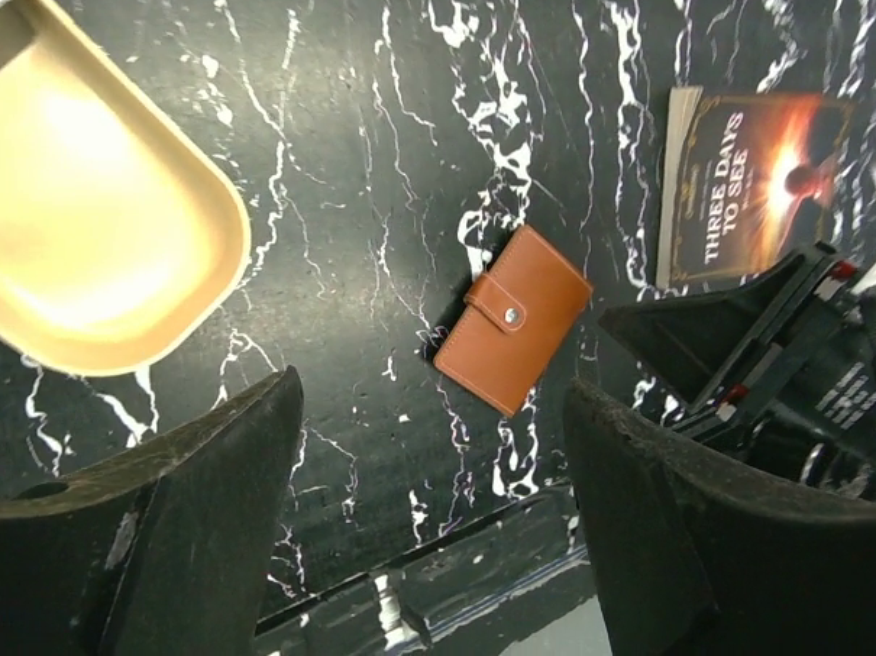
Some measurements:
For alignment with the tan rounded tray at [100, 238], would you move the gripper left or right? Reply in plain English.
To bring the tool in line with the tan rounded tray at [100, 238], nudge it left.
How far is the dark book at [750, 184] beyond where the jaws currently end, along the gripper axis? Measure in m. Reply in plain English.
The forward offset of the dark book at [750, 184] from the gripper's fingertips along the approach axis is 0.287 m.
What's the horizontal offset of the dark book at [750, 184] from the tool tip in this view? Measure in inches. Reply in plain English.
The arm's lateral step to align the jaws with the dark book at [750, 184] is 9.9 in right.
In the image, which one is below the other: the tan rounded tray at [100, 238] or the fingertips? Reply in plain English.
The fingertips appear below the tan rounded tray at [100, 238] in the image.
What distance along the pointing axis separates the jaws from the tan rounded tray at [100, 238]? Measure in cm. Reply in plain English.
Projected onto the approach axis, the distance from the fingertips to the tan rounded tray at [100, 238] comes to 10.2 cm.
